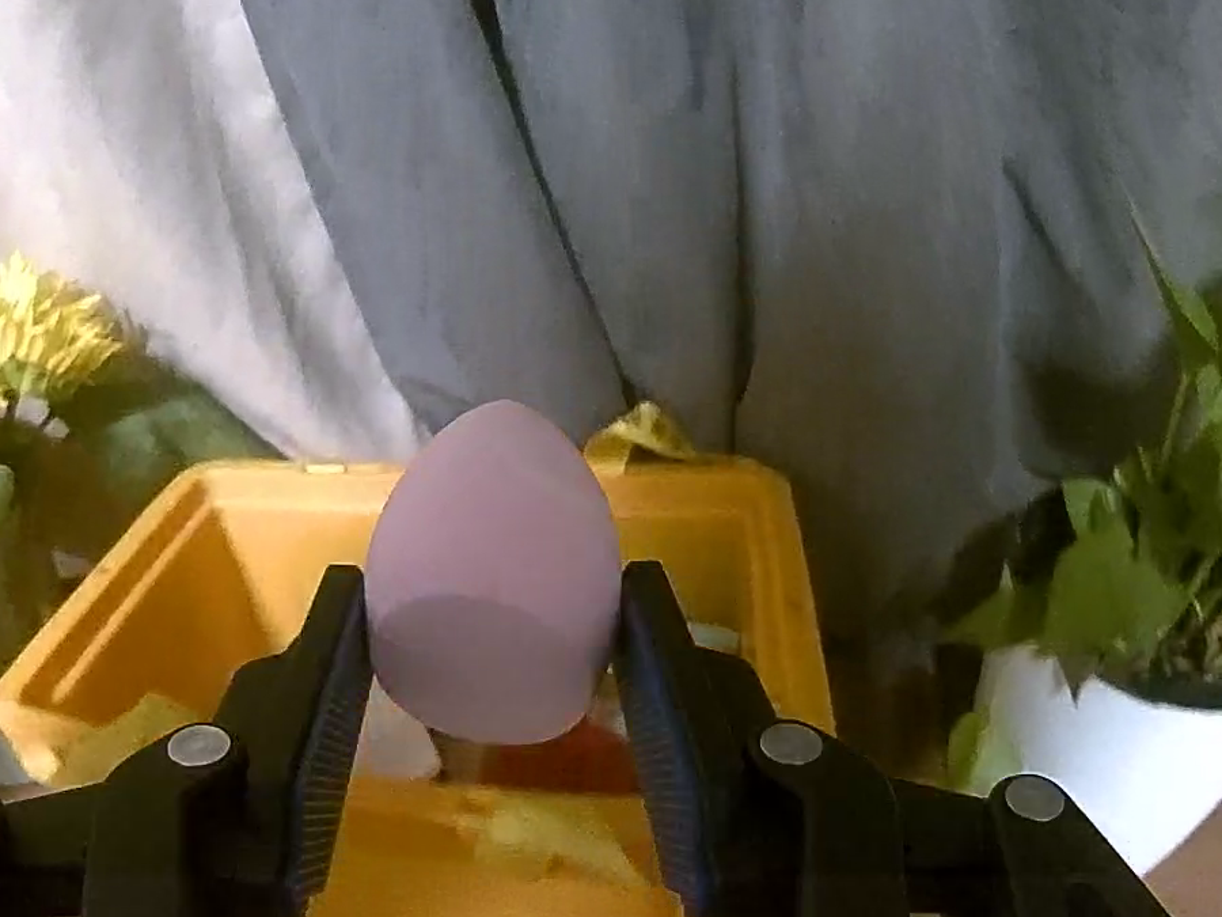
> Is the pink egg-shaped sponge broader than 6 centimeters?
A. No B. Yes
A. No
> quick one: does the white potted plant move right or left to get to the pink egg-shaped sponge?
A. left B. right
A. left
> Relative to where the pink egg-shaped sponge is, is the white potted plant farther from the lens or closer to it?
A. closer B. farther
B. farther
